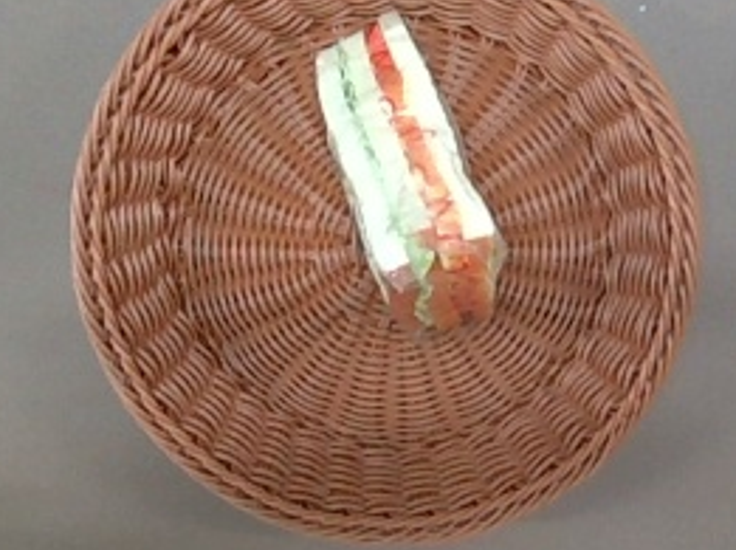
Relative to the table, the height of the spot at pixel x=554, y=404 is 0.9 inches.
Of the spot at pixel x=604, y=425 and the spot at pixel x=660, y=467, the spot at pixel x=660, y=467 is lower.
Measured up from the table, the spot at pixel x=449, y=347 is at 0.6 inches.
